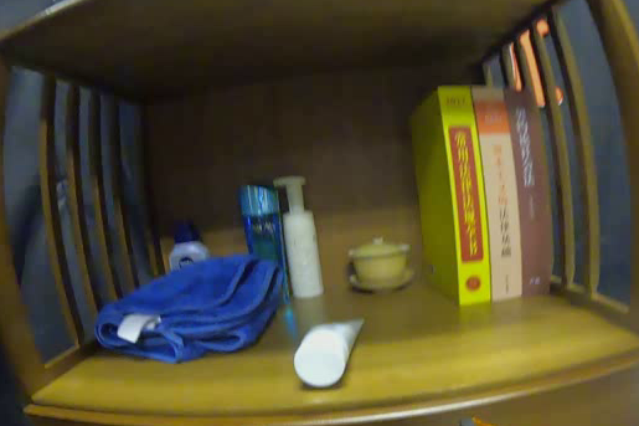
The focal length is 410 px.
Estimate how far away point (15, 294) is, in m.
0.273
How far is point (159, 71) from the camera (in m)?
0.429
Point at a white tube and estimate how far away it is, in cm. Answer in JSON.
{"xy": [325, 352], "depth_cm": 28.8}
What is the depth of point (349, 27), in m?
0.408
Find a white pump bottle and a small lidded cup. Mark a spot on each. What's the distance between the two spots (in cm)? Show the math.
White pump bottle: pixel (299, 239), depth ≈ 55.7 cm
Small lidded cup: pixel (380, 262), depth ≈ 52.8 cm
Offset in the image plane ≈ 11.7 cm
Depth offset = 55.7 - 52.8 = 2.9 cm
Distance = sqrt(offset in the image plane^2 + depth offset^2) = sqrt(11.7^2 + 2.9^2) = 12.1 cm
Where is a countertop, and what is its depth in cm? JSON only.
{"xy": [501, 343], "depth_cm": 32.9}
